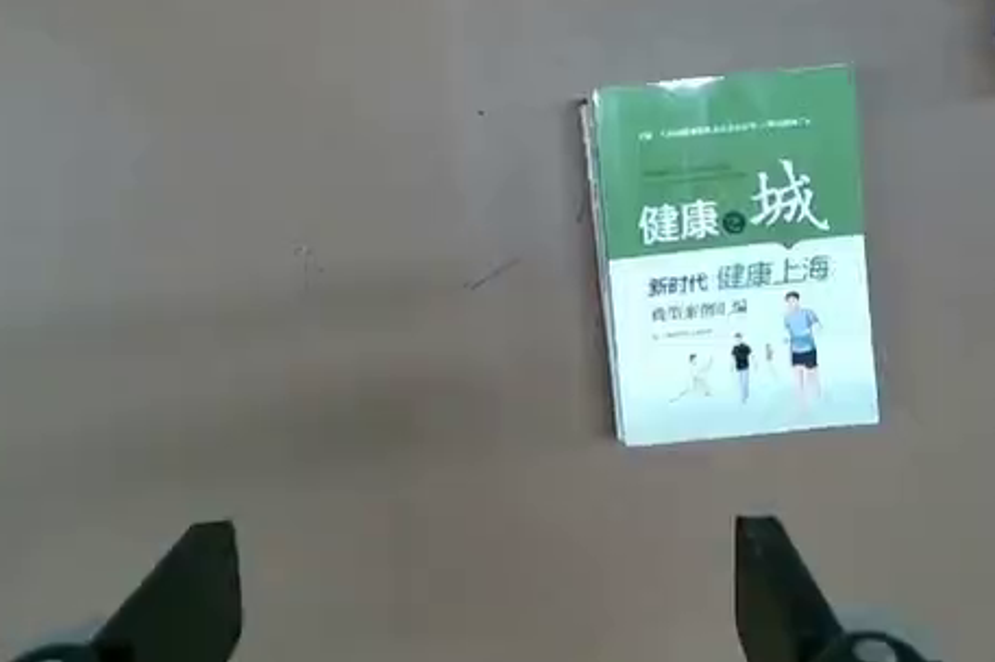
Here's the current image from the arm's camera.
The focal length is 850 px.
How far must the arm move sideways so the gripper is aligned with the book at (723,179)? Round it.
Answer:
Close to 13 centimetres right.
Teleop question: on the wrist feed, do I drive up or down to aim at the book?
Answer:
Shift up, then it points at the book.
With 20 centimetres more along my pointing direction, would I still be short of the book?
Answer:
yes
